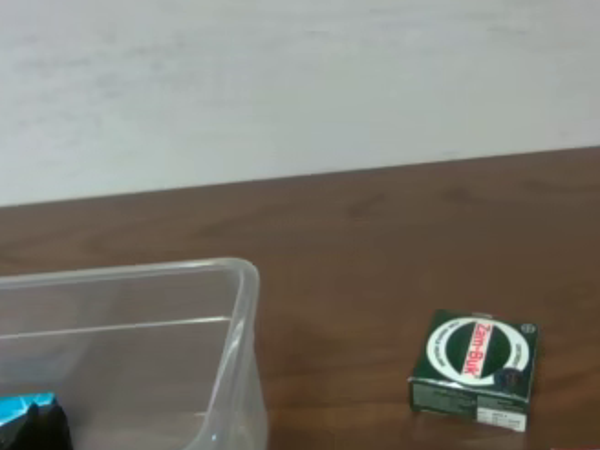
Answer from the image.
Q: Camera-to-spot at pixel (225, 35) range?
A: It's about 55.5 cm away.
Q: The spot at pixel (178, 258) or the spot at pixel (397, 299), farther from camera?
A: The spot at pixel (178, 258) is farther.
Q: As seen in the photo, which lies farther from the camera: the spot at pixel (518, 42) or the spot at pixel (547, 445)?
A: It's the spot at pixel (518, 42).
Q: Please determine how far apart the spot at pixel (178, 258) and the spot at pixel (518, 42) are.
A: ~36.4 cm
